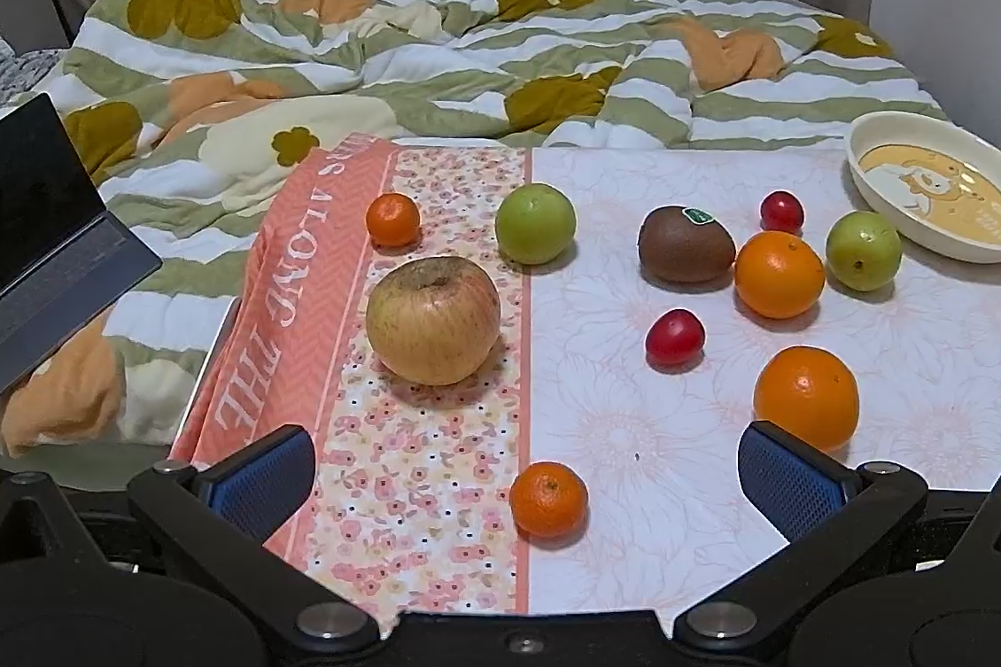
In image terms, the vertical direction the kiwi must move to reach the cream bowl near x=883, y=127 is up.
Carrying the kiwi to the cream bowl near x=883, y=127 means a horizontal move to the right in the frame.
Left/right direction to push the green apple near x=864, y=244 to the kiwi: left.
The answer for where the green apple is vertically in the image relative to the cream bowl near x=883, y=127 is down.
